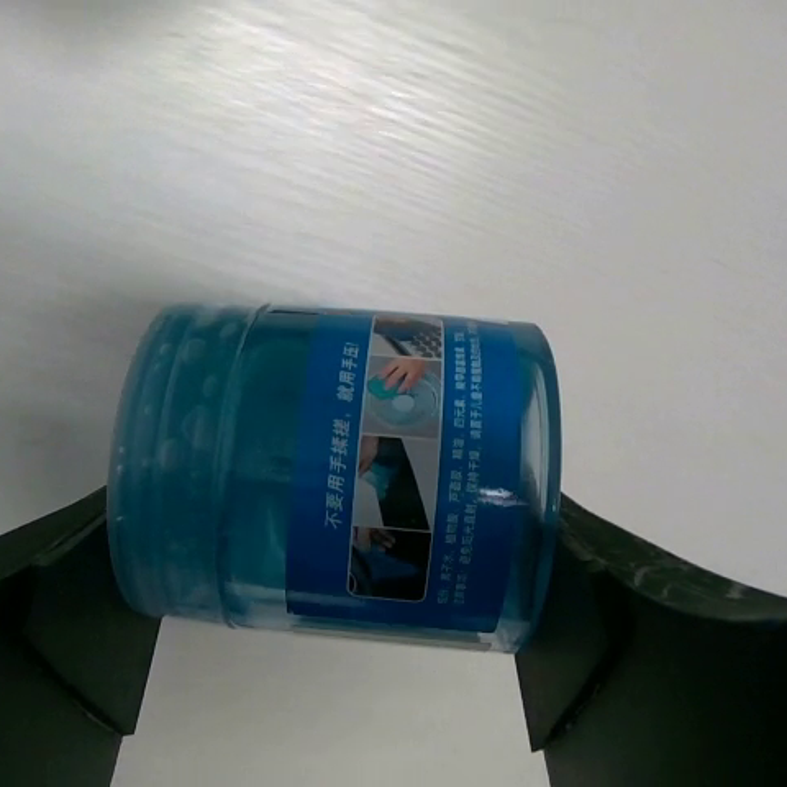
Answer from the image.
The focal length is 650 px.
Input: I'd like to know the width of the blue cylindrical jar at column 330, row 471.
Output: 2.7 in
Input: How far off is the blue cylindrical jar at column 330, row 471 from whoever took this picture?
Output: 3.8 in
